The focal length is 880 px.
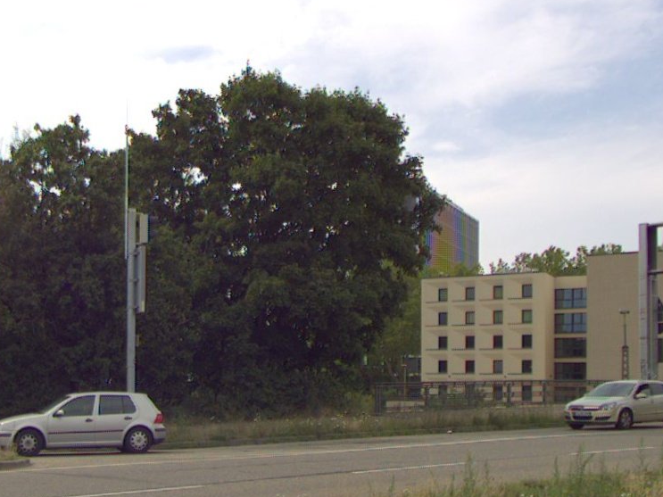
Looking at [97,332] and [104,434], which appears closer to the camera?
[104,434]

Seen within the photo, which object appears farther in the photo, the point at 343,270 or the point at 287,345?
the point at 343,270

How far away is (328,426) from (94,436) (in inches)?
325

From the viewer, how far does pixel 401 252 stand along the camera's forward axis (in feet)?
109

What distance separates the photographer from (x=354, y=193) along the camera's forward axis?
103 feet

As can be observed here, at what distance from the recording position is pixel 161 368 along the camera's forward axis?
93.8ft

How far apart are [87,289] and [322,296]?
7.82m

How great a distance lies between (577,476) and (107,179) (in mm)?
21135

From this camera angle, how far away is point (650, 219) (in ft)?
119

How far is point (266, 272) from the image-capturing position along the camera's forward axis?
29.7m

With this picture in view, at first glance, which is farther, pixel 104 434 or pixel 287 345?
pixel 287 345

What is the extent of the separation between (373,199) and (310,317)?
16.9 feet

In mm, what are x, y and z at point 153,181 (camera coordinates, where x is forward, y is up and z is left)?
(34643, 2616, 6959)

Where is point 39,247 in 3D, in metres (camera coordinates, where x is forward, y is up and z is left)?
(27.37, 0.15, 9.30)

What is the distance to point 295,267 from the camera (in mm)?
29729

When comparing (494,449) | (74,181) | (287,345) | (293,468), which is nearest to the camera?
(293,468)

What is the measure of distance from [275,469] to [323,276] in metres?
17.6

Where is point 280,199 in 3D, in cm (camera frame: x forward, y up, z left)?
(3089, 162, 178)

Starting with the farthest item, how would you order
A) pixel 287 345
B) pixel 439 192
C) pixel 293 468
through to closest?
pixel 439 192, pixel 287 345, pixel 293 468

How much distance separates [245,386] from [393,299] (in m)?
6.85

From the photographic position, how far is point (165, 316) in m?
30.8

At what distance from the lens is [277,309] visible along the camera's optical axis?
112 ft

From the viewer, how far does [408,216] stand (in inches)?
1364
